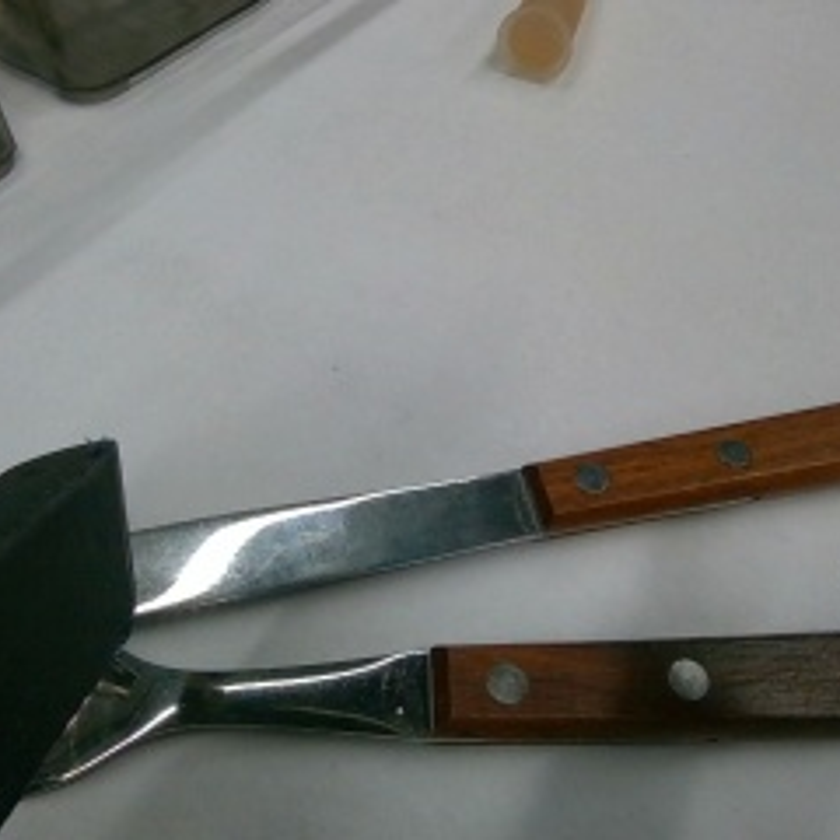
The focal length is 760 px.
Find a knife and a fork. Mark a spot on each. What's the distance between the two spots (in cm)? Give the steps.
Knife: pixel (250, 554), depth ≈ 12.5 cm
Fork: pixel (750, 687), depth ≈ 11.0 cm
Gap in the image plane ≈ 7.8 cm
Depth gap = 12.5 - 11.0 = 1.5 cm
Total distance = √(gap in the image plane² + depth gap²) = √(7.8² + 1.5²) = 7.9 cm
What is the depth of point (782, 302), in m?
0.172
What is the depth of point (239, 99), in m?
0.201
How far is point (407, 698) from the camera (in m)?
0.110
